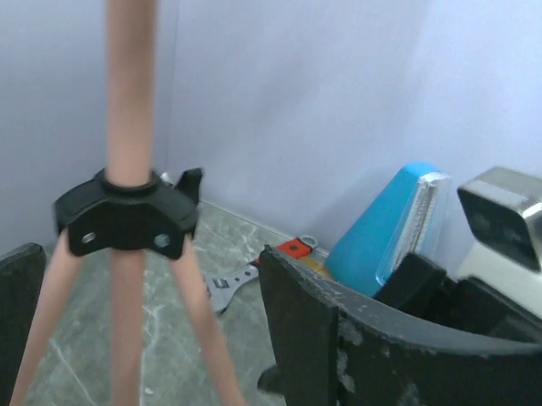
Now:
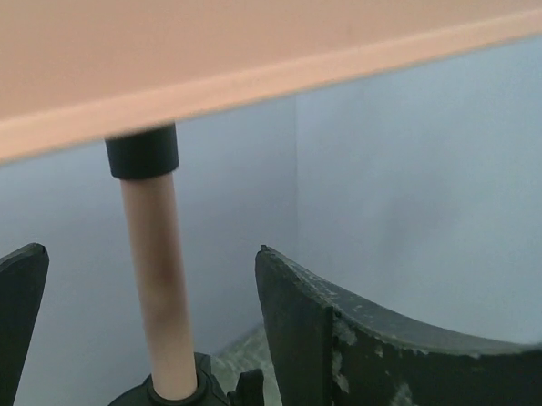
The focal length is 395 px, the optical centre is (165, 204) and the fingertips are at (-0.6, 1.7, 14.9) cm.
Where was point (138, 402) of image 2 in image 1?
[93, 193]
